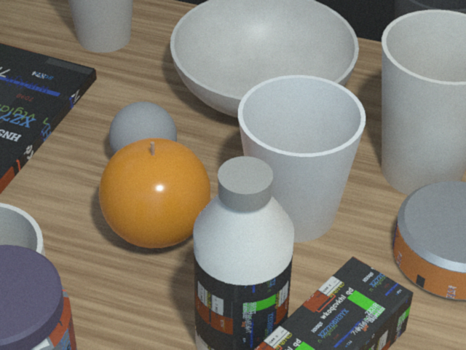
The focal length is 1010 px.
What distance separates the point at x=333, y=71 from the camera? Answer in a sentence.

Relative to the camera, the point at x=333, y=71 sits at a depth of 82.3 centimeters.

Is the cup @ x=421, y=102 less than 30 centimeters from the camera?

nope

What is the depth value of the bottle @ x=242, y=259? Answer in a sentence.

Relative to the camera, the bottle @ x=242, y=259 sits at a depth of 55.6 centimeters.

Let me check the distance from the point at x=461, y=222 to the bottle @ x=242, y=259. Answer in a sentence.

The real-world distance between the point at x=461, y=222 and the bottle @ x=242, y=259 is approximately 18.8 centimeters.

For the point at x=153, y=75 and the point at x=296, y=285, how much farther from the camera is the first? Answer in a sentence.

The point at x=153, y=75 sits deeper in the scene than the point at x=296, y=285, by 16.5 centimeters.

